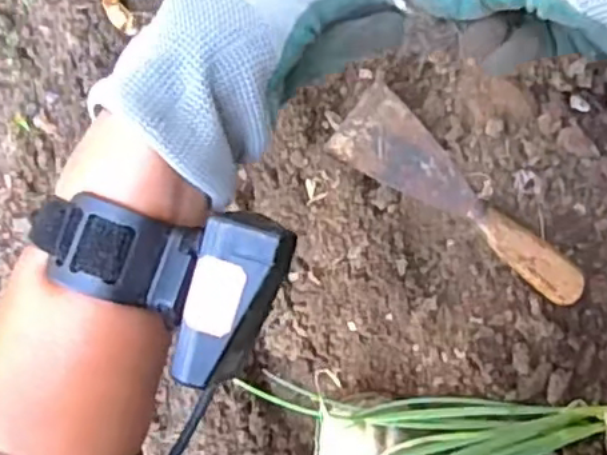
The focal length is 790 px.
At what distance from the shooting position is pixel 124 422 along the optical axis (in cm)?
31.0

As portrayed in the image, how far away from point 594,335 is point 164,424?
327mm

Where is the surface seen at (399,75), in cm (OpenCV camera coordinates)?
(6.8, -10.8, 55.1)

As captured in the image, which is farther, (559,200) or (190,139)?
(559,200)

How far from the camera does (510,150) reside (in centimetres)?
52.7

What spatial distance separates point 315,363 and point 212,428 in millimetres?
96

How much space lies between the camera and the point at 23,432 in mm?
292

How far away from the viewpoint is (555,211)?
538 millimetres

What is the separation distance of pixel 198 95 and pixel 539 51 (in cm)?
17.3

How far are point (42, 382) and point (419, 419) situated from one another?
32.1 centimetres

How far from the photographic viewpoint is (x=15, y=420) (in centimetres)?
29.2

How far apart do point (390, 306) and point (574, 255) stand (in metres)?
0.131

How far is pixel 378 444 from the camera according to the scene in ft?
1.809

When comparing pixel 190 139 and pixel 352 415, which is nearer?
pixel 190 139

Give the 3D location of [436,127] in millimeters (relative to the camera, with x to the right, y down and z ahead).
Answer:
(92, -70, 541)

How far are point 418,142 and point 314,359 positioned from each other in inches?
7.21

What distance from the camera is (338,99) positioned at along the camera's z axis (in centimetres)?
55.4

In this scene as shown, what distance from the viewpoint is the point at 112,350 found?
304 millimetres

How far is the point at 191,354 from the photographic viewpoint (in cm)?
30.9

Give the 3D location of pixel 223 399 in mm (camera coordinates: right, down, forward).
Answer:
(-61, 130, 603)
